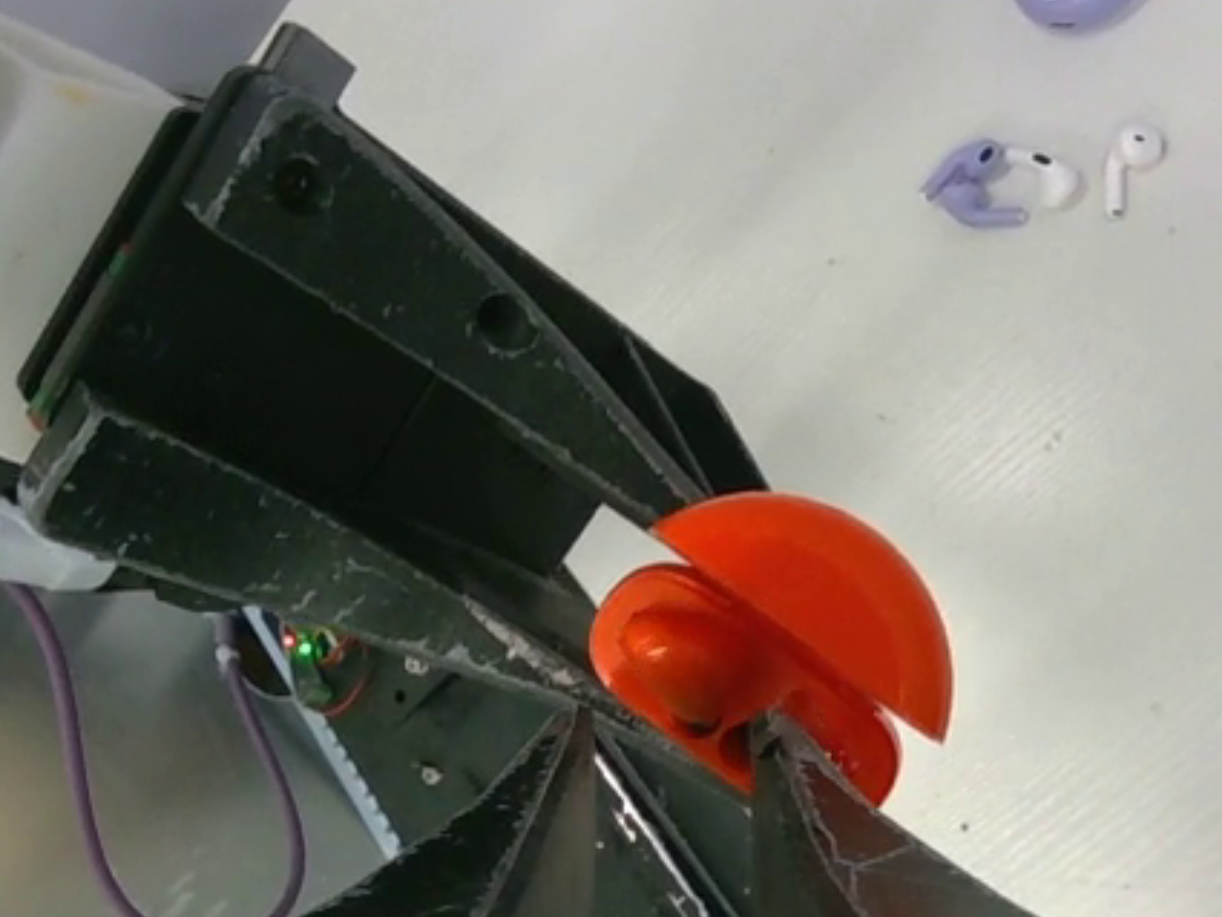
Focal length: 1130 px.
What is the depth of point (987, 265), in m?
0.43
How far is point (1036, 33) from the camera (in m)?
0.42
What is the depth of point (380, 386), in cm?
18.1
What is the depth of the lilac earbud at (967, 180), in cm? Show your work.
Actual span ≈ 3.0 cm
Edges: (957, 149), (983, 225)
Span in pixels = √((983 - 957)² + (225 - 149)²) = 80 px
Distance = focal length · actual span / span in pixels = 1130 · 3.0 / 80 = 42.4 cm
